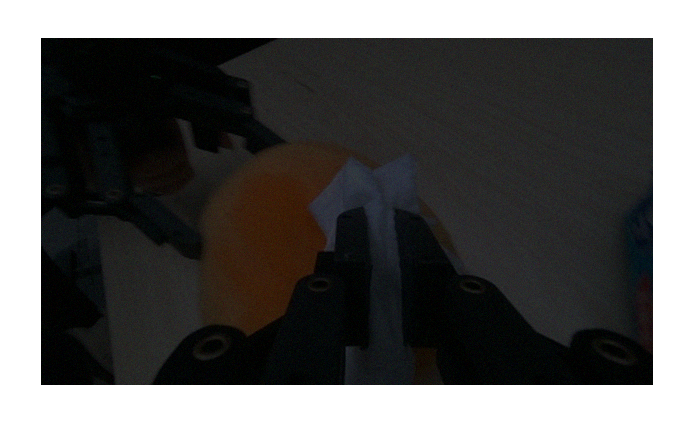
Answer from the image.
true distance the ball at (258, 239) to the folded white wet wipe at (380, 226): 4.9 cm
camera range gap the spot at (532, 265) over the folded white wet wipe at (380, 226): 9.9 cm
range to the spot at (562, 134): 26.0 cm
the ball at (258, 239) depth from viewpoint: 11.6 cm
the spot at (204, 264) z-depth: 14.1 cm
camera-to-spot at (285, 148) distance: 15.8 cm
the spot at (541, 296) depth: 18.1 cm
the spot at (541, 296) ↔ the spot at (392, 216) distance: 13.7 cm
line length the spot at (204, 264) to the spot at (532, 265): 18.7 cm
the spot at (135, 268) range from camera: 25.0 cm
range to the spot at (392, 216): 9.8 cm
